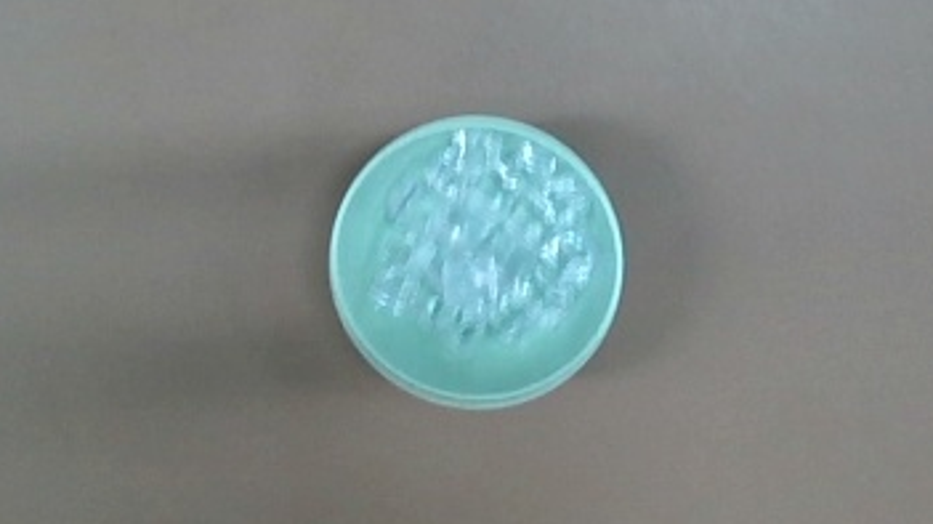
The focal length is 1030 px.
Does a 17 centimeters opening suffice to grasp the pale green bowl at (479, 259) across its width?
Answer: Yep
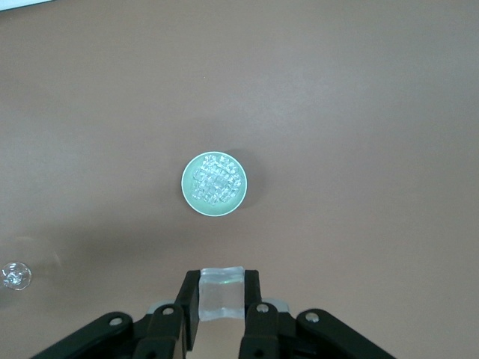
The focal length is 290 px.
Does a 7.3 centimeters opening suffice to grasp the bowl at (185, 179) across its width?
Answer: Nope
